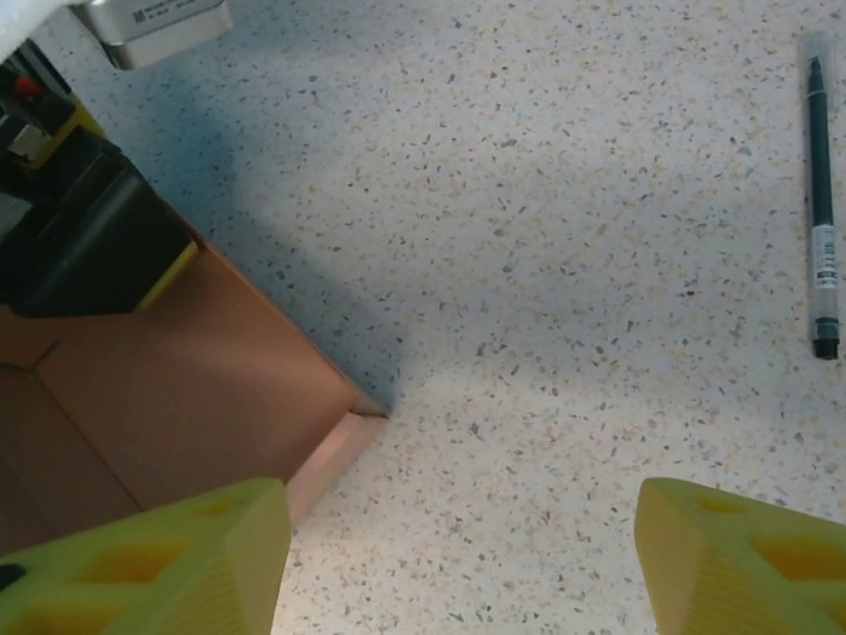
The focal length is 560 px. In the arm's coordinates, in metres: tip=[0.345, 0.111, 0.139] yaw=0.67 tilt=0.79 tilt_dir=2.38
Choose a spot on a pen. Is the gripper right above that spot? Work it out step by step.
Pen: pixel (821, 207)
Where the gripper would land: (506, 493)
Offset right in the image: about 0.130 m
Offset up in the image: about 0.108 m
Image right, in the arm's axes = (cos(yaw), sin(yaw)) = (cos(0.67), sin(0.67)) = (0.784, 0.621)
Image up, in the arm's axes = (-sin(yaw), cos(yaw)) = (-0.621, 0.784)
Move = offset right * image right + offset up * image up = 0.130 * (0.784, 0.621) + 0.108 * (-0.621, 0.784) = (0.035, 0.165) m
New position = tip + move = (0.345, 0.111) + (0.035, 0.165) = (0.380, 0.276) m
Distance to move = sqrt(0.035^2 + 0.165^2) = 0.169 m
Lined up (within 0.02 m)? 0.169 >= 0.02, so no
